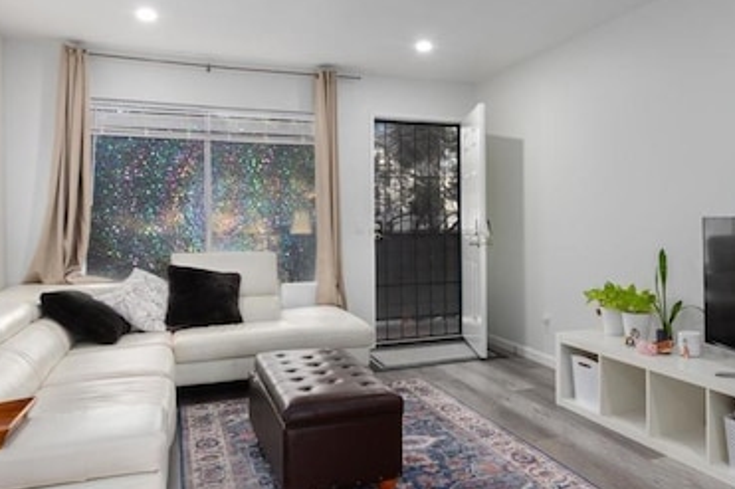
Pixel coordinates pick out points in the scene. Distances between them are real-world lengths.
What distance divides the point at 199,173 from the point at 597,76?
332 cm

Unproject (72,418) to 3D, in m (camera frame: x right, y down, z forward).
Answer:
(-1.00, 0.59, 2.21)

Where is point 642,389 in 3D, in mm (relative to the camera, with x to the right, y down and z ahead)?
(1612, 841, 3387)

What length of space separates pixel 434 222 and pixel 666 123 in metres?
3.20

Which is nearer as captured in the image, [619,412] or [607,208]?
[619,412]

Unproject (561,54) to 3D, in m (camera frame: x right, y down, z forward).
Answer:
(1.50, -1.47, 4.42)

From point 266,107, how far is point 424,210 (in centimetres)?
202

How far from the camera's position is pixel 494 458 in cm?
294

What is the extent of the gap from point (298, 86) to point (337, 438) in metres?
3.66

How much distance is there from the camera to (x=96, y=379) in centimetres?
295

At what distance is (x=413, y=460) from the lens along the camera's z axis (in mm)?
2965

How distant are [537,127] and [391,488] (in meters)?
3.24

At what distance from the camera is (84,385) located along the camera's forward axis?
2.80 m

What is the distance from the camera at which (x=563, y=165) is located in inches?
175

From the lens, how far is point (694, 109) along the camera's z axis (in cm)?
324

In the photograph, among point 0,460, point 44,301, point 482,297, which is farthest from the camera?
point 482,297

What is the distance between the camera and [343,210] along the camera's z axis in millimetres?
5442

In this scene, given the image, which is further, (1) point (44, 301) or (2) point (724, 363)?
(1) point (44, 301)

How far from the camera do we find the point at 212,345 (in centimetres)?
408

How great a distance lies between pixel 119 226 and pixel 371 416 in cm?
337

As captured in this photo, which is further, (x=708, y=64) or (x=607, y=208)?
(x=607, y=208)

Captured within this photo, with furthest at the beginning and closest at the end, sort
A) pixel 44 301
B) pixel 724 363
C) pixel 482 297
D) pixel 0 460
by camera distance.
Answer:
pixel 482 297 > pixel 44 301 > pixel 724 363 > pixel 0 460

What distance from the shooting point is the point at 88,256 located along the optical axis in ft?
16.4
